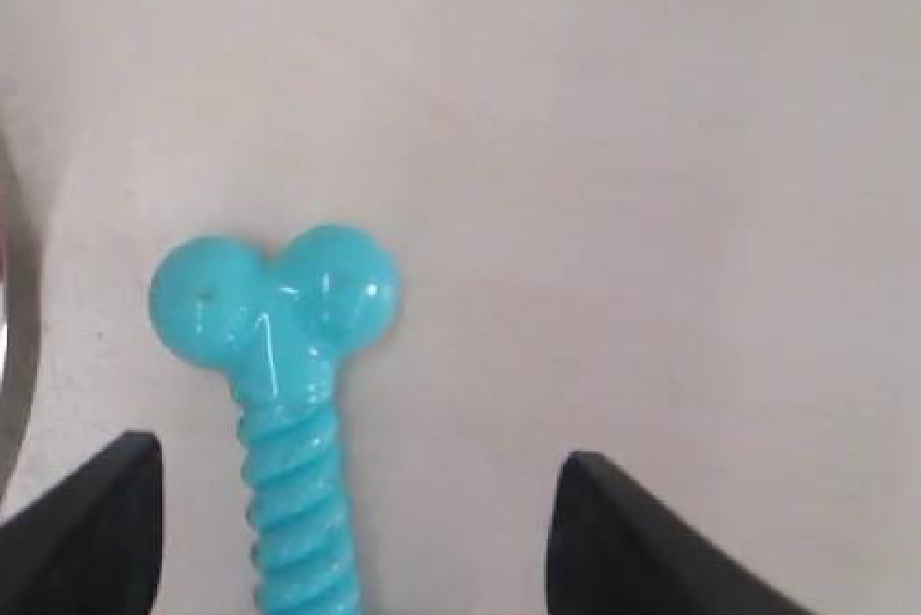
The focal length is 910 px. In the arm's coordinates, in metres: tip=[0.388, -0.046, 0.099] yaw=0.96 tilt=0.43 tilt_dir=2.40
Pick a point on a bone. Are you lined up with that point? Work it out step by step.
Bone: pixel (290, 486)
Where the gripper would land: (316, 451)
Error right in the image ≈ -0.006 m
Error up in the image ≈ -0.008 m
Image right, in the arm's axes = (cos(yaw), sin(yaw)) = (cos(0.96), sin(0.96)) = (0.574, 0.819)
Image up, in the arm's axes = (-sin(yaw), cos(yaw)) = (-0.819, 0.574)
Move = error right * image right + error up * image up = -0.006 * (0.574, 0.819) + (-0.008) * (-0.819, 0.574) = (0.003, -0.010) m
New position = tip + move = (0.388, -0.046) + (0.003, -0.010) = (0.391, -0.056) m
Length of the move = sqrt(0.003^2 + (-0.010)^2) = 0.010 m
Lined up (within 0.02 m)? 0.010 < 0.02, so yes
